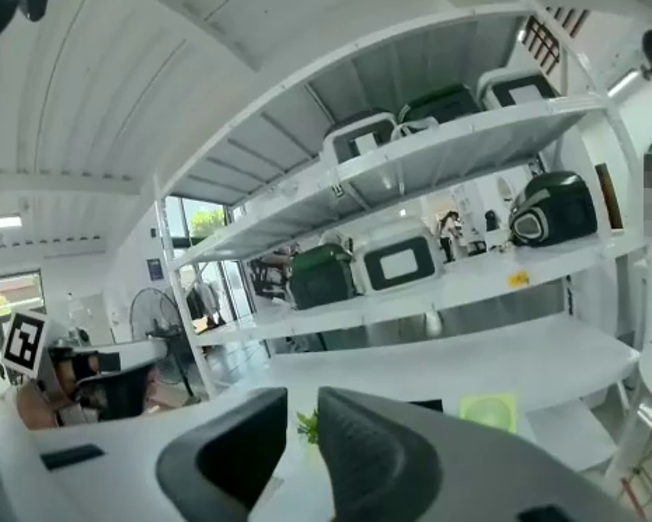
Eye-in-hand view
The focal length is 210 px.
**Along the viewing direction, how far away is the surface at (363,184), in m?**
0.776 m

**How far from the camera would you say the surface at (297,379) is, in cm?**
102.8 cm

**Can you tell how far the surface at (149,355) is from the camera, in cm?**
16.7 cm

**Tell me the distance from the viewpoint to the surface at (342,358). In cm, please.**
118.1 cm

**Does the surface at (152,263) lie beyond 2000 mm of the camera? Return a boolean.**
True

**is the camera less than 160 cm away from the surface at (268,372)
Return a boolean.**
True

